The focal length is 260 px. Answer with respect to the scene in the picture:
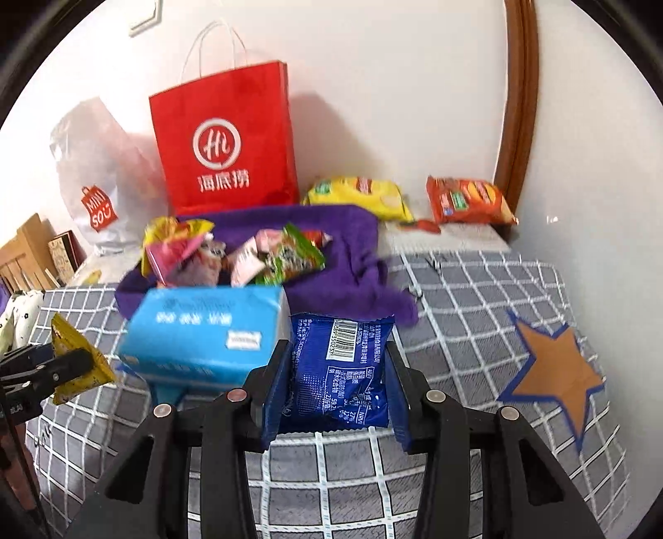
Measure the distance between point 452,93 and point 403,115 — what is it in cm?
12.4

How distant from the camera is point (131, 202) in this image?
1.086 ft

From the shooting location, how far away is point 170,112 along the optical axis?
0.268m

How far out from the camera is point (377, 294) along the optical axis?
9.76 inches

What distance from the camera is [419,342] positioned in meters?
0.240

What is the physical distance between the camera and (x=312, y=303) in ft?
0.811

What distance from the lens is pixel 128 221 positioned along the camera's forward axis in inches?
13.55

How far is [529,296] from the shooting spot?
0.932 ft

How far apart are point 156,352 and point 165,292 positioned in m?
0.071

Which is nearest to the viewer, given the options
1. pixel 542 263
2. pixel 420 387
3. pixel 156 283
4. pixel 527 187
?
pixel 420 387

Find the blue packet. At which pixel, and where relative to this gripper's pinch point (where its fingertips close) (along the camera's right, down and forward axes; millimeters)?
[340, 373], offset (1, 1, -30)

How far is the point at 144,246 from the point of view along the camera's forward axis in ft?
0.758

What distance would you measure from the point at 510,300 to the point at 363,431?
9.82 inches

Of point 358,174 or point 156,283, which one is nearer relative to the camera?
point 156,283

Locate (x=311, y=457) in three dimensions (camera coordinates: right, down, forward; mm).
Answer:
(-19, 134, 161)

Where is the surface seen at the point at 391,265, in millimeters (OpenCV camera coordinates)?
(72, -22, 325)

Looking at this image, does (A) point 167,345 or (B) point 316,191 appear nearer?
(A) point 167,345

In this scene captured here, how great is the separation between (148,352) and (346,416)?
17.6cm
